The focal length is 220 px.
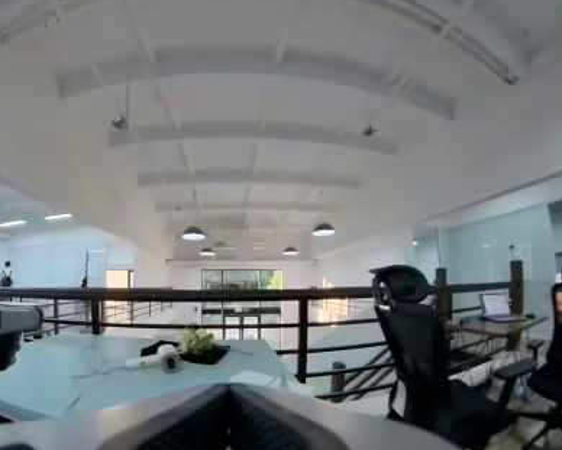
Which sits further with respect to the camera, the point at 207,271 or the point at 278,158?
the point at 207,271

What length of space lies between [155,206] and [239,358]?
20.055 feet

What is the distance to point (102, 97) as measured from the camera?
7.968ft

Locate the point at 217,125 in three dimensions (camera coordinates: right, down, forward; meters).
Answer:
(-1.040, -1.803, 3.727)

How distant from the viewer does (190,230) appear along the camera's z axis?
14.374 feet

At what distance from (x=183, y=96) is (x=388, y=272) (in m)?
3.467

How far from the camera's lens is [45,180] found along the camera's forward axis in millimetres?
2147

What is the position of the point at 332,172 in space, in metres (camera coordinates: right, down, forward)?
(1.289, -1.308, 5.639)

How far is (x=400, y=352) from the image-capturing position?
0.941m

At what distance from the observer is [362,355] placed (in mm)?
2819

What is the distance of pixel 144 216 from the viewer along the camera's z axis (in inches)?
207.87

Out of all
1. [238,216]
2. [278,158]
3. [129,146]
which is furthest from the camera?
[238,216]

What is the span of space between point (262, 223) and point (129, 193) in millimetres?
4037

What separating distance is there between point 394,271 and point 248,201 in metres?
5.754

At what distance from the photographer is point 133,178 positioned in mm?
4518

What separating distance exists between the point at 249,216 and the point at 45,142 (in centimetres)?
553.2

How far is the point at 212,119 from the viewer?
355.9cm

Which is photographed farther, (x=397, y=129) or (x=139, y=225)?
(x=139, y=225)

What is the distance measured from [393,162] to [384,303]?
183.04 inches

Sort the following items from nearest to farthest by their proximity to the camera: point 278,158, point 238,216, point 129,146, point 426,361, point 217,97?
point 426,361
point 217,97
point 129,146
point 278,158
point 238,216

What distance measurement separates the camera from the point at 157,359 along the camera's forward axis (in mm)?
562

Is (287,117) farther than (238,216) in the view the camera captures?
No

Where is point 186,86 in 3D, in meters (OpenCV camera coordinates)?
(-1.219, -2.022, 2.755)
